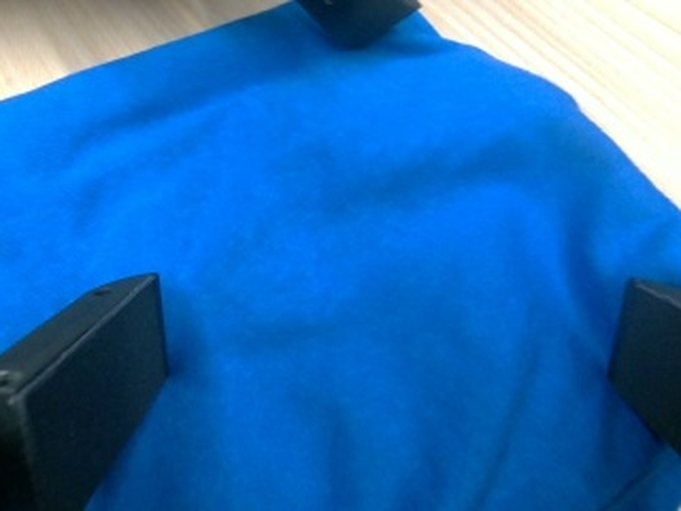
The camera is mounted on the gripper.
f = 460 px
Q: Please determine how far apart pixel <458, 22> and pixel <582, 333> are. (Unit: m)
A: roughly 0.114 meters
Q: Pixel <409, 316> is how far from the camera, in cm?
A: roughly 8.8 centimeters
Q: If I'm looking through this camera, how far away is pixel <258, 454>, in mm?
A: roughly 76 millimeters
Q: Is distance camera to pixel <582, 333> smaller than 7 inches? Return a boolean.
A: true
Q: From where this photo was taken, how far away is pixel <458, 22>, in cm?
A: roughly 15.4 centimeters
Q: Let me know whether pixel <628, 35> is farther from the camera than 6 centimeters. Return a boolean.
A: true
